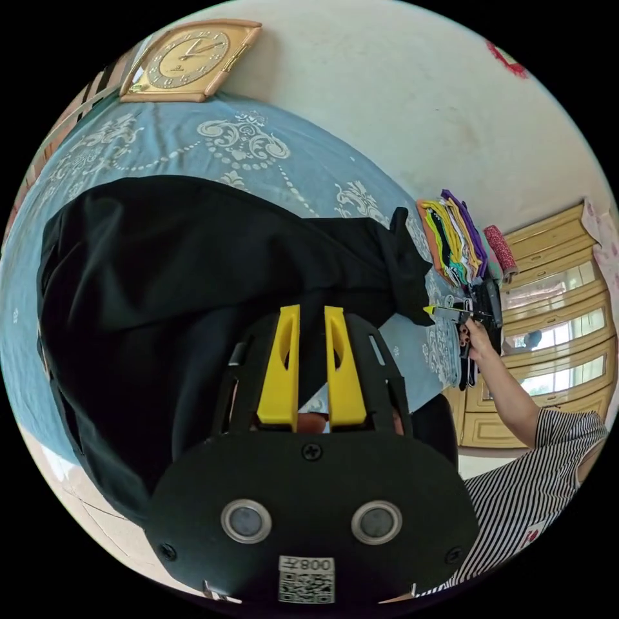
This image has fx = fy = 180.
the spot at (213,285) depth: 0.217 m
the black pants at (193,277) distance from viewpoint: 0.204 m
